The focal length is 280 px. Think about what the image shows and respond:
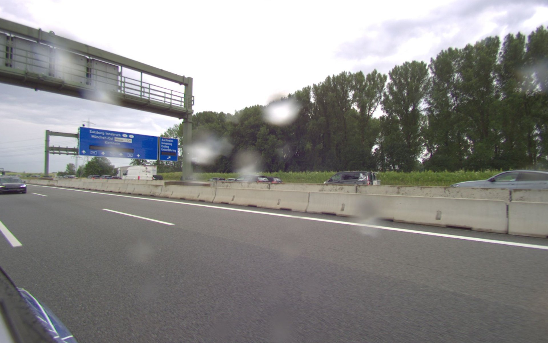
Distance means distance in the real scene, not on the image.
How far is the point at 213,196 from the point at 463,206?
36.5 feet

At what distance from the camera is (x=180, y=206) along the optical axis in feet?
46.0

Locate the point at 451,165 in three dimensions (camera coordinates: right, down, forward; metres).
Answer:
(47.91, -1.23, 75.25)

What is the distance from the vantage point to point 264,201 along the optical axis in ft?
41.6

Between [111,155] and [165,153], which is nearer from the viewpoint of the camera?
[111,155]

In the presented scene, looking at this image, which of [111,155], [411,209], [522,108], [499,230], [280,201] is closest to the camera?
[499,230]

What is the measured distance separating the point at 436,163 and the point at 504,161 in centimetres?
1418

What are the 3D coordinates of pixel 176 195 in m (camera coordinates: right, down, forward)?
(-5.81, 1.51, 17.76)

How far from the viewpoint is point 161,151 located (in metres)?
69.8

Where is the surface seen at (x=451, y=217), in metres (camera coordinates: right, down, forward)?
(5.01, 1.26, 7.85)

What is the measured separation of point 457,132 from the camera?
241 ft

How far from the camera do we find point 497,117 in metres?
66.9

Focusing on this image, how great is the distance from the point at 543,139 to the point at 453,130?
60.0ft

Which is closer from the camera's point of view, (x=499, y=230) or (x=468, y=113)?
(x=499, y=230)

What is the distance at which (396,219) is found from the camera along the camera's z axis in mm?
8837

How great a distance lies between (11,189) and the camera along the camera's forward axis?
2506 centimetres

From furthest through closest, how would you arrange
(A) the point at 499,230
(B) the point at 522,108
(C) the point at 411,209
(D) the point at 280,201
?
(B) the point at 522,108 > (D) the point at 280,201 > (C) the point at 411,209 > (A) the point at 499,230

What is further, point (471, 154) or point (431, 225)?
point (471, 154)

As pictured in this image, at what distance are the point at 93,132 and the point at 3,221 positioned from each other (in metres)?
57.4

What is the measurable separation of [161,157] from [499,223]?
232 feet

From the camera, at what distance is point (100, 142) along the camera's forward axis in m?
59.9

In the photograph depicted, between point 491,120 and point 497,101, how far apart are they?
5513 mm

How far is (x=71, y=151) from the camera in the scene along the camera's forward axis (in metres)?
57.5
